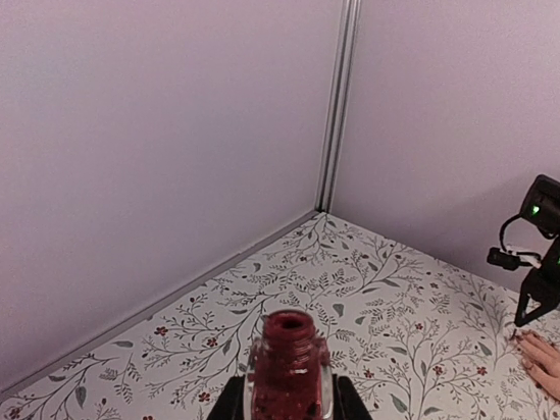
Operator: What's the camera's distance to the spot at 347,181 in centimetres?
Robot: 82.6 centimetres
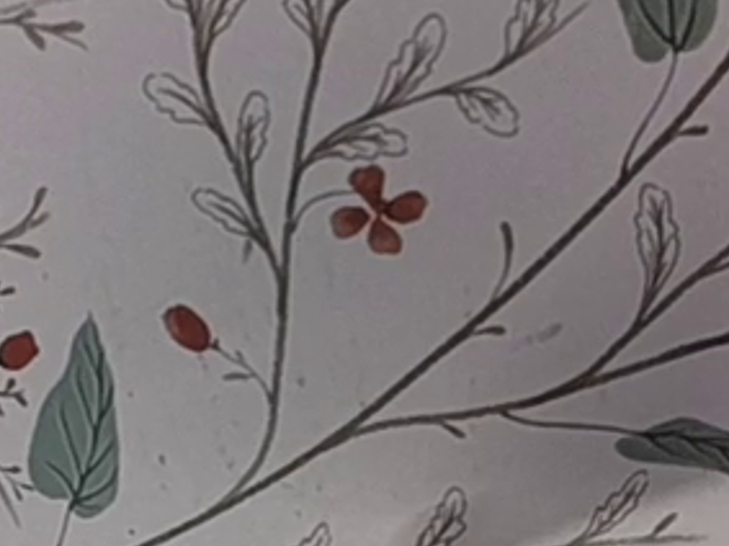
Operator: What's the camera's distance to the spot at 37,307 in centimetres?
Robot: 13.1 centimetres
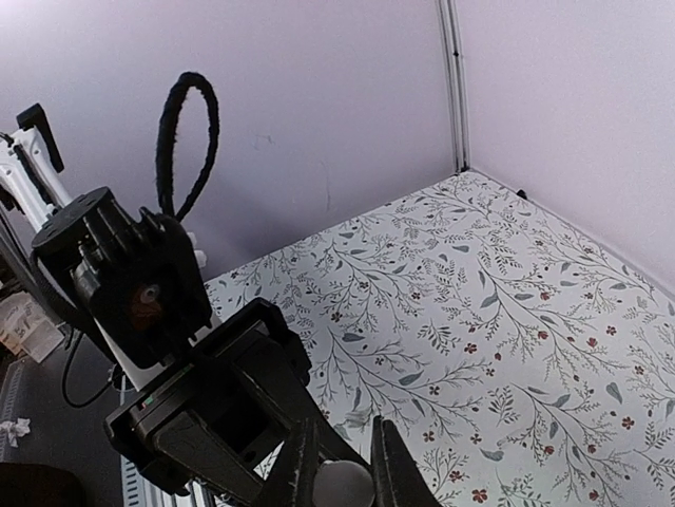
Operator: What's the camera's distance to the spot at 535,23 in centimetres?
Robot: 47.0 centimetres
